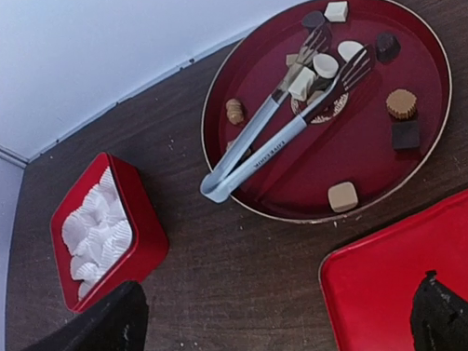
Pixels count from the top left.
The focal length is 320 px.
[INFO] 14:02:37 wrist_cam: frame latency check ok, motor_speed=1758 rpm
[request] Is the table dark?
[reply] Yes, dark brown
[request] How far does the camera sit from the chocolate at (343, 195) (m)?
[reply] 0.289 meters.
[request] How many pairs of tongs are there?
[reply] One
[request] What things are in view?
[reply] Round red tray, chocolates, tongs, red box, white paper cups, red rectangular tray, dark table
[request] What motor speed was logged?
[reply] 1758 rpm
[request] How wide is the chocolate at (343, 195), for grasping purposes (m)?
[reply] 0.028 meters.
